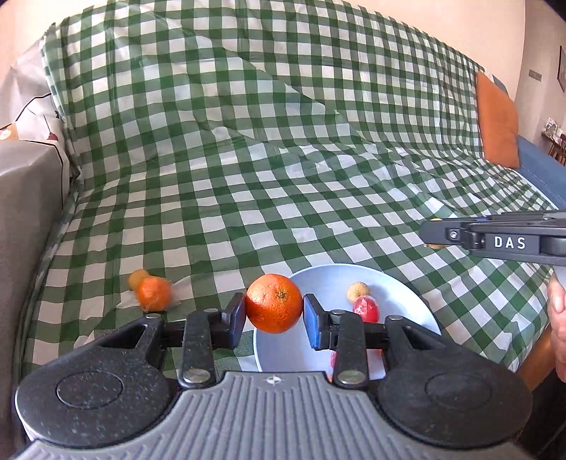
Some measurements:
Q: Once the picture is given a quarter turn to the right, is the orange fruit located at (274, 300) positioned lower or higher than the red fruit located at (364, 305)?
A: higher
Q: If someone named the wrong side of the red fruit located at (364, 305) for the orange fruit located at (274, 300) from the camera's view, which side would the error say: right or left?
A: right
